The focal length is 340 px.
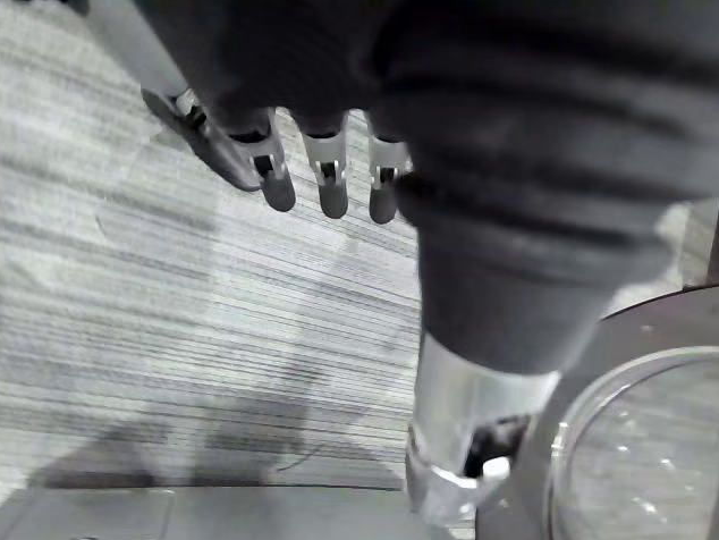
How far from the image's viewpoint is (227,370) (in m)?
0.56

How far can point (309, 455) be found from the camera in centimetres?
61.1

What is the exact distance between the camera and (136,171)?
505 mm

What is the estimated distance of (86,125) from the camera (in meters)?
0.48

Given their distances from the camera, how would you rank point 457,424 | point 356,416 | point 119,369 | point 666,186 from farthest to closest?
point 356,416 > point 119,369 > point 457,424 > point 666,186

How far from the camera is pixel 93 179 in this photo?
1.616 ft

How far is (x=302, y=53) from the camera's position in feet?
0.23

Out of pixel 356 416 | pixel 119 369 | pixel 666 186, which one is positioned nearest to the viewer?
pixel 666 186

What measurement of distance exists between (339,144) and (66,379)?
1.874 feet

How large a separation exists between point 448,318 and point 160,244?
0.55 metres

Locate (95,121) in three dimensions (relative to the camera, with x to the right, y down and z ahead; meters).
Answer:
(-0.363, -0.203, 0.487)

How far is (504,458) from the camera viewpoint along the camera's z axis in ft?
0.30

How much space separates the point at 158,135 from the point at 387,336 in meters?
0.49

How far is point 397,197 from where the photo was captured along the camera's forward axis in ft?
0.24

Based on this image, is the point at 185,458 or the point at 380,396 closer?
the point at 185,458

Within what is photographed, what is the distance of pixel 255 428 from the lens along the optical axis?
0.58m

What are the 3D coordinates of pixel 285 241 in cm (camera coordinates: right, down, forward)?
(-12.4, -4.8, 57.8)

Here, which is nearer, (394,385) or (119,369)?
(119,369)

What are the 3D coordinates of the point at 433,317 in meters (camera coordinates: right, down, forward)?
(0.016, 0.010, 0.075)

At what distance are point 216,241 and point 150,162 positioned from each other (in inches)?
5.46

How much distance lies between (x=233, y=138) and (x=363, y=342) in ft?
1.78

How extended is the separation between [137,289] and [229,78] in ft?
1.77
